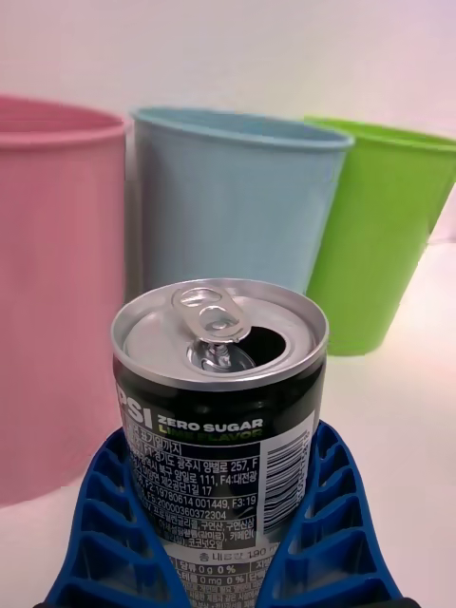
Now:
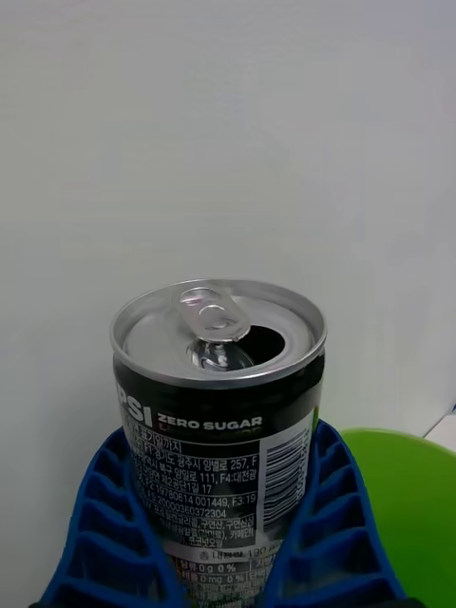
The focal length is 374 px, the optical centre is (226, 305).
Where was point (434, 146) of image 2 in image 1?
out of view
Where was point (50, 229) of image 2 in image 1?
out of view
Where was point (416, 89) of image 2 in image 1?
out of view
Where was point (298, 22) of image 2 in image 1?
out of view
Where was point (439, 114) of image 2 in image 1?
out of view
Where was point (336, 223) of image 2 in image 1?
out of view
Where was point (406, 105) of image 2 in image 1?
out of view
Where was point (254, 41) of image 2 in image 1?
out of view
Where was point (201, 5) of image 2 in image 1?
out of view
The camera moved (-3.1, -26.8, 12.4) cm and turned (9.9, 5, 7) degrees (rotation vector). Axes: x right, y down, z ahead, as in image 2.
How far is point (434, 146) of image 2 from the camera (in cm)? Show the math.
Match in image 1: out of view, so can't triangulate
Estimated depth ≈ 33.0 cm
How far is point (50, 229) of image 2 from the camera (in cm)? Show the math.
Match in image 1: out of view, so can't triangulate
Estimated depth ≈ 15.0 cm
